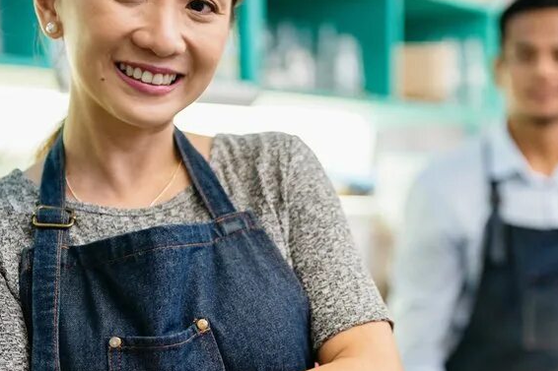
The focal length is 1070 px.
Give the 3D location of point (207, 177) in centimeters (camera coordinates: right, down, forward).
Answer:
(-9, -1, 132)

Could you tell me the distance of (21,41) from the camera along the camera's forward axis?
93.4 inches

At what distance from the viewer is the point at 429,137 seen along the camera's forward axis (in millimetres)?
4736

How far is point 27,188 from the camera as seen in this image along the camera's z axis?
1262 mm

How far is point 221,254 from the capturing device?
1.26 m

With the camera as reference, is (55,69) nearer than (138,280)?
No

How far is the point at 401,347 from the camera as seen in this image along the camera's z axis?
2234 millimetres

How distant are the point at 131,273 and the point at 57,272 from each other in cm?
8

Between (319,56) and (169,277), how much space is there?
224 cm

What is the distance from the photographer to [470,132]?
4.90 metres

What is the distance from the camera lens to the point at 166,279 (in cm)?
122

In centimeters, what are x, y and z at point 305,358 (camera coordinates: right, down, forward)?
(3, 21, 127)

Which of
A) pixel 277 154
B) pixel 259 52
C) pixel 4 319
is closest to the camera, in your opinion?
pixel 4 319

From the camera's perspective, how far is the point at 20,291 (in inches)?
47.1

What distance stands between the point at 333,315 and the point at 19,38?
1357 mm

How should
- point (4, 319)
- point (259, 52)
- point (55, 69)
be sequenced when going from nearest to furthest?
point (4, 319) → point (55, 69) → point (259, 52)

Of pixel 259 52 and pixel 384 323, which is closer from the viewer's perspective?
pixel 384 323

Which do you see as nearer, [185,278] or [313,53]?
[185,278]

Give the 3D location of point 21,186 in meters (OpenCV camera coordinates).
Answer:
(-0.30, 0.00, 1.26)

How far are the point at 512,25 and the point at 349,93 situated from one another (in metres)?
0.89

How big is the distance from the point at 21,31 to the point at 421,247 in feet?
3.23

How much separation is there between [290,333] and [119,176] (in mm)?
273

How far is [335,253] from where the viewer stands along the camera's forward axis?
1306mm
